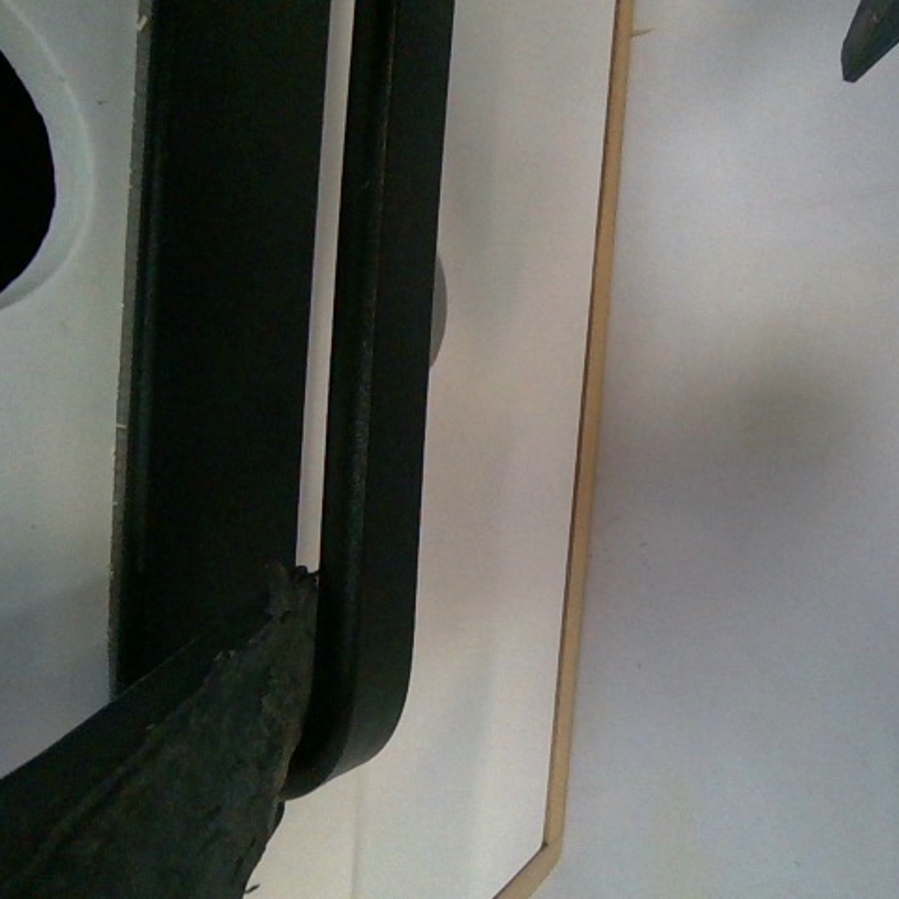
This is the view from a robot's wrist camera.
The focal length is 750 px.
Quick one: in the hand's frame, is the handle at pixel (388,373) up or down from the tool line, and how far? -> Move the gripper 1.2 in up.
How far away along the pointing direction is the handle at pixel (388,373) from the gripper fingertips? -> 0.2 in ahead.
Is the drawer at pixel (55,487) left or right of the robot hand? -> I'm going with left.
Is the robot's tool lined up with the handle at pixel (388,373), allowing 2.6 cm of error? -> no
